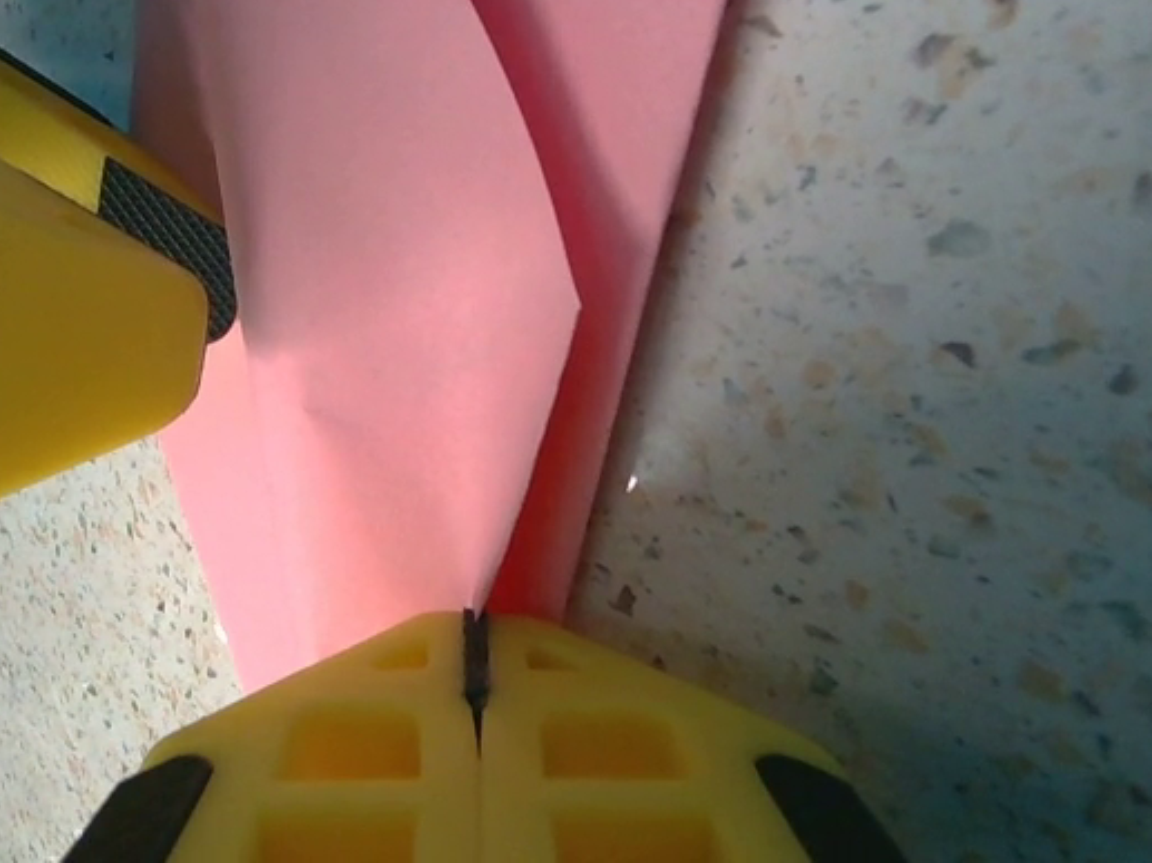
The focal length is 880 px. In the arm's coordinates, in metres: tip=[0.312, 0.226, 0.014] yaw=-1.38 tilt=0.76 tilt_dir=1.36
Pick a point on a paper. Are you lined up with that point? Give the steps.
Paper: pixel (428, 10)
Spot straight below the gripper: (521, 635)
Gap right in the picture ≈ -0.008 m
Gap up in the picture ≈ 0.068 m
Picture right, in the arm's axes = (cos(yaw), sin(yaw)) = (cos(-1.38), sin(-1.38)) = (0.190, -0.982)
Picture up, in the arm's axes = (-sin(yaw), cos(yaw)) = (0.982, 0.190)
Move = gap right · picture right + gap up · picture up = -0.008 · (0.190, -0.982) + 0.068 · (0.982, 0.190) = (0.065, 0.021) m
New position = tip + move = (0.312, 0.226) + (0.065, 0.021) = (0.377, 0.247) m
Distance to move = √(0.065² + 0.021²) = 0.068 m
Lined up (within 0.02 m)? 0.068 ≥ 0.02, so no
